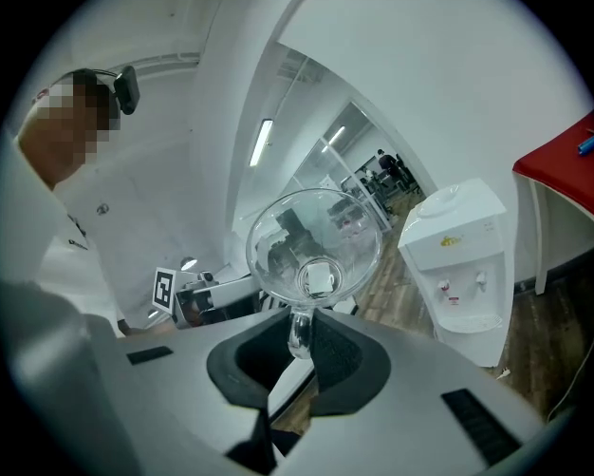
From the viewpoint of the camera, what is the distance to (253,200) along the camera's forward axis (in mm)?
4161

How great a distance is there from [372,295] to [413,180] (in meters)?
3.544

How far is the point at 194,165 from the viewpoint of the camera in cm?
223.1

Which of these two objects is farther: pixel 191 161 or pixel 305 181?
pixel 305 181

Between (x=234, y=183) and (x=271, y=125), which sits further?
(x=271, y=125)

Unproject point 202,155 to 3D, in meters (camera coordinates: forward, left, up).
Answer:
(1.846, 1.486, 1.290)

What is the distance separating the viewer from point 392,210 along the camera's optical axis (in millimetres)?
3300

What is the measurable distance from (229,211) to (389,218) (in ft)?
10.574

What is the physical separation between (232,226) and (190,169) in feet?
5.080

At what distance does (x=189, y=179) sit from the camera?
8.479ft

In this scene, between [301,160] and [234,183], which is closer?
[234,183]

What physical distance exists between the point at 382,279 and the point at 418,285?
1351 millimetres

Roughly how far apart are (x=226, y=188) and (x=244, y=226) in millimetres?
2024

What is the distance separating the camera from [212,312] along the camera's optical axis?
0.180 metres

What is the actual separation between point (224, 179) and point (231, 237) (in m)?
2.380

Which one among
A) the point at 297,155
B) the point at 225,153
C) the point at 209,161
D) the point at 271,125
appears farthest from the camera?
the point at 297,155

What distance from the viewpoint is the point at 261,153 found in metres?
2.728

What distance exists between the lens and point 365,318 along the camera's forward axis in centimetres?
118.5

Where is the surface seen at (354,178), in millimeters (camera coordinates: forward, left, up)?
(2534, -1105, 1166)

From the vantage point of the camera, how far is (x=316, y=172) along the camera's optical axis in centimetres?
305.8

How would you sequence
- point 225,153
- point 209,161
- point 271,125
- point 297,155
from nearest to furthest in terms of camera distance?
point 225,153 < point 209,161 < point 271,125 < point 297,155

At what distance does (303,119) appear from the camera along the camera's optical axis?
2403 mm

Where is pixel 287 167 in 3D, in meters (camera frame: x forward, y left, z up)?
(3.356, 0.233, 1.750)
